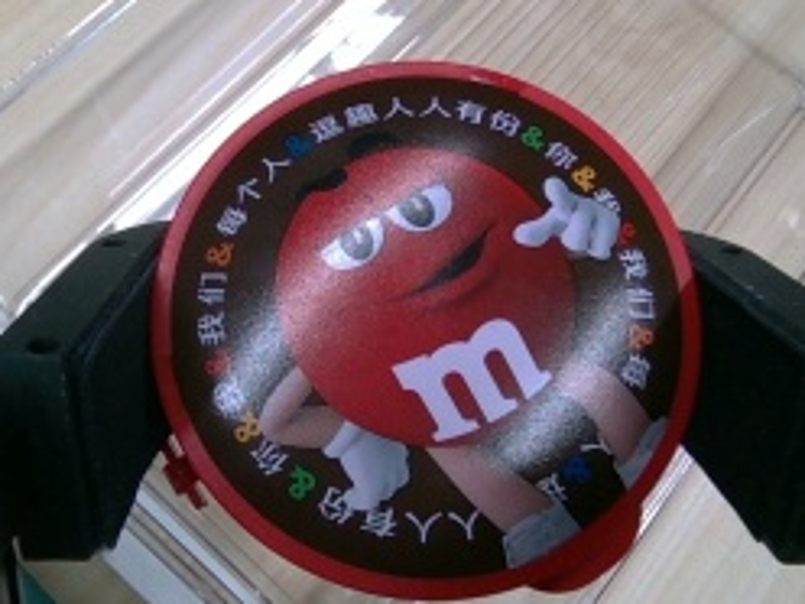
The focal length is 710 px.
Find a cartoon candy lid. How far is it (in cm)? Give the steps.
Position in the image: (426, 303)
Edge pixels: (157, 329), (696, 329)
Size in pixels = 696 - 157 = 539 px
Real size ≈ 6.2 cm
Depth = focal length × real size / size in pixels = 710 × 6.2 / 539 = 8.2 cm
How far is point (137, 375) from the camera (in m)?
0.081
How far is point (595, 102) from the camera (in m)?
0.251
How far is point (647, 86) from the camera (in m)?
0.255
